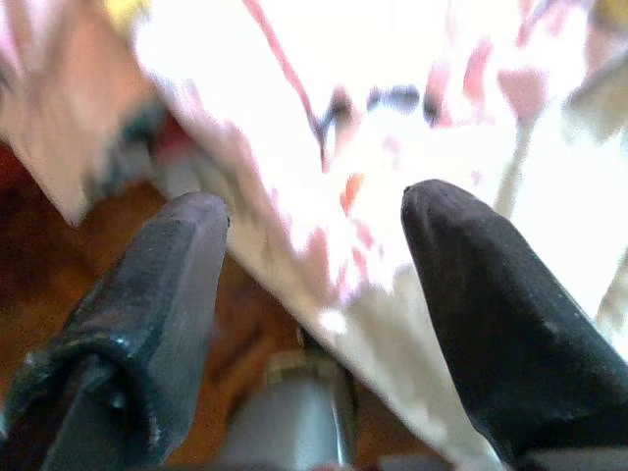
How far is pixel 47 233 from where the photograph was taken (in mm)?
852

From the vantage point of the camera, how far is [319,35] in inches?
6.10

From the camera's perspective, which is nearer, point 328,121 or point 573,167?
point 328,121

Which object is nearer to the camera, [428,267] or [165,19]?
[428,267]

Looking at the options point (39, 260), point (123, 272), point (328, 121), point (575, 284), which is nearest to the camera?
point (123, 272)

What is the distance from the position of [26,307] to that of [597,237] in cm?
103.2

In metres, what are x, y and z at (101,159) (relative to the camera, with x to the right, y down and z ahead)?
(-0.112, -0.038, 0.210)

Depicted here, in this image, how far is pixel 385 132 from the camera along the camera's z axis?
192mm

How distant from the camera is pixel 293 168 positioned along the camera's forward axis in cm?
18.1

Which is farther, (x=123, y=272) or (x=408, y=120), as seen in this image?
(x=408, y=120)

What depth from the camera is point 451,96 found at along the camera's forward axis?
0.196m

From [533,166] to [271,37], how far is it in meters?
0.159

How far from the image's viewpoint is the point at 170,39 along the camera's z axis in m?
0.143

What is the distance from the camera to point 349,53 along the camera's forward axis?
163 mm

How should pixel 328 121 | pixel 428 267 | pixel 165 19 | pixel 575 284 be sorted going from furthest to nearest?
pixel 575 284 → pixel 328 121 → pixel 165 19 → pixel 428 267

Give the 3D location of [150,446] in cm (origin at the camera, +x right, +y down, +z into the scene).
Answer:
(-2.6, 3.5, 6.3)

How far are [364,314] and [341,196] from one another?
0.316 ft

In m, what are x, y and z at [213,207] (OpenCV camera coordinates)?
(-0.022, -0.005, 0.090)

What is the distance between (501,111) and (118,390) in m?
0.211

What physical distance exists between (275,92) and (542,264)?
4.88 inches

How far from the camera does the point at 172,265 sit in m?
0.064

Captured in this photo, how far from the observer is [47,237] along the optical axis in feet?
2.798
